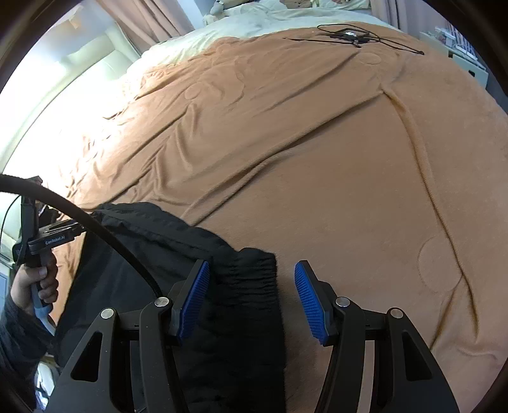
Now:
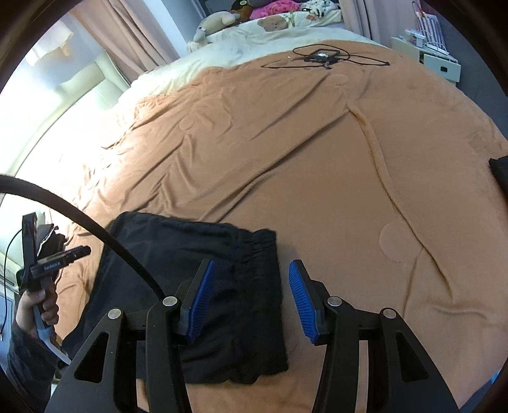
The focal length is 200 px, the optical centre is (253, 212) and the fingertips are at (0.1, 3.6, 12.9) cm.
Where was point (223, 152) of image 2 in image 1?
[230, 124]
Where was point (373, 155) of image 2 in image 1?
[414, 148]
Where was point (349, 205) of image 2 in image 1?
[383, 209]
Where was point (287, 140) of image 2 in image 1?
[309, 116]
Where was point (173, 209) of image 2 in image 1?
[162, 190]
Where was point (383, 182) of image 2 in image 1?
[427, 184]
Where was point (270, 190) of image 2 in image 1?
[286, 175]
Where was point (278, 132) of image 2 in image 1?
[299, 106]
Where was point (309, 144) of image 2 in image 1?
[337, 123]
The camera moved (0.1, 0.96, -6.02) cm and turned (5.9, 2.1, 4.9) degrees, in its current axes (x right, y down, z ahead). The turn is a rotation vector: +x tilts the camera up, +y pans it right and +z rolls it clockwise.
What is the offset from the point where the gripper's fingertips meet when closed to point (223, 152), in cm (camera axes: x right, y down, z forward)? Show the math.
In image 1: (230, 124)
Lens distortion: small
With the camera's turn undone = (230, 124) rotated by (-5.9, -2.1, -4.9) degrees = (217, 150)
Disparity in x = 217 - 223 = -6 px, too small to triangulate
Estimated depth ~ 32.7 cm
Right of the camera ~ -5.1 cm
Down from the camera ~ -10.1 cm
Offset = (right, down, depth) - fingertips = (-5.1, -10.1, 32.7) - (0.1, 3.6, 12.9) = (-5.2, -13.7, 19.8) cm
Between the fingers? no
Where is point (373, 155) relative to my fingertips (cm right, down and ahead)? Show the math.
In image 1: (414, 148)
Lens distortion: too large to triangulate
Estimated depth ~ 23.5 cm
Right of the camera ~ 16.8 cm
Down from the camera ~ -8.0 cm
Offset = (right, down, depth) - fingertips = (16.8, -8.0, 23.5) - (0.1, 3.6, 12.9) = (16.7, -11.6, 10.6) cm
Between the fingers? no
